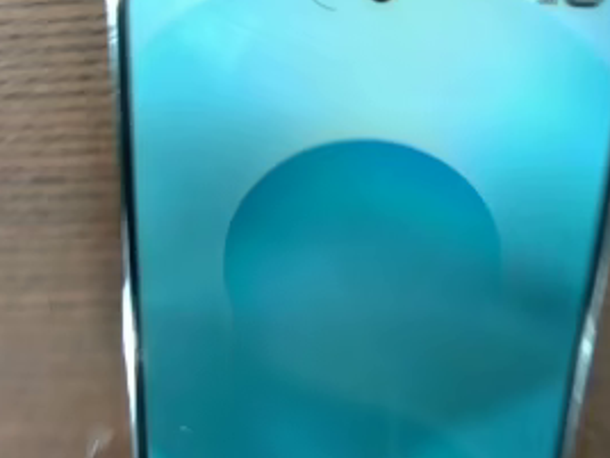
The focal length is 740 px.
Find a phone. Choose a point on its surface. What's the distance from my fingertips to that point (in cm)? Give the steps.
Where the fingertips would meet: pixel (333, 402), depth ≈ 9.5 cm
Phone: pixel (376, 92), depth ≈ 10.0 cm
Forward = object depth - fingertip depth = 10.0 - 9.5 = 0.5 cm
Right of the fingertips ≈ 0.6 cm
Down from the fingertips ≈ -4.0 cm
Distance = sqrt(forward^2 + right^2 + down^2) = sqrt(0.5^2 + 0.6^2 + (-4.0)^2) = 4.1 cm
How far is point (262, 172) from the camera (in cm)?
10.4
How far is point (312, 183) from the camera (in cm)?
10.4
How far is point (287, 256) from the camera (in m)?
0.107
